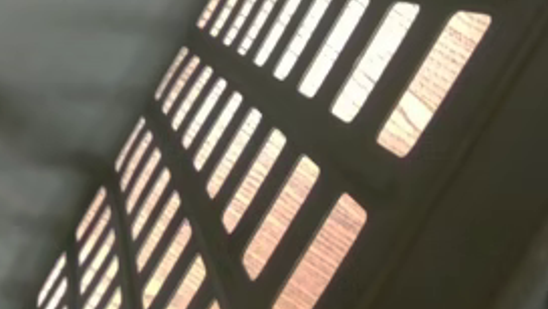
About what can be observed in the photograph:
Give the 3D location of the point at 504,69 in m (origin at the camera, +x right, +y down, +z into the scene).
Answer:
(0.032, -0.012, 0.098)

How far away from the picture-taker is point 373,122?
127 millimetres

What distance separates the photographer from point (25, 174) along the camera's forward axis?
0.303m

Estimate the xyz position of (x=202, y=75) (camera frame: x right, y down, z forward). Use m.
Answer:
(-0.027, -0.030, 0.245)

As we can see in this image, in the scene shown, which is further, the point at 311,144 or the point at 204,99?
the point at 204,99

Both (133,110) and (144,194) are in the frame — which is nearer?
(144,194)

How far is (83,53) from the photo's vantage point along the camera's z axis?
11.51 inches

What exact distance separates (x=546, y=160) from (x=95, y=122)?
0.248 meters

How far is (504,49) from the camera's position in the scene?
10.0 centimetres

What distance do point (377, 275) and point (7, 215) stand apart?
24.8 centimetres

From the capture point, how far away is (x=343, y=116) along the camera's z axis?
5.43 inches

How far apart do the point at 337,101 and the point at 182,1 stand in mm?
173

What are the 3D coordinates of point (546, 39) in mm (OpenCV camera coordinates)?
(36, -16, 93)

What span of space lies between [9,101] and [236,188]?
17.1 cm

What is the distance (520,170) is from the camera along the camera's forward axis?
8.8cm

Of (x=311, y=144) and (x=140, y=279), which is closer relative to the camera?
(x=311, y=144)

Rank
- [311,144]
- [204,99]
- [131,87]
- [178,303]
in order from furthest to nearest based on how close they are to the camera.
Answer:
[131,87] → [204,99] → [178,303] → [311,144]

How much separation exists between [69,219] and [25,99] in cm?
6.2

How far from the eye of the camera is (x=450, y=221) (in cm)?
9.5

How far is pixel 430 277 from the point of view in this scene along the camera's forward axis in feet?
0.309

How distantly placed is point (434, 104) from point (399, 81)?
14mm

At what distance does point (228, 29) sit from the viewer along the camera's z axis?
245mm

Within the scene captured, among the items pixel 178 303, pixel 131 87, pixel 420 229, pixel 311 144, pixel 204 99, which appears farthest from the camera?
pixel 131 87
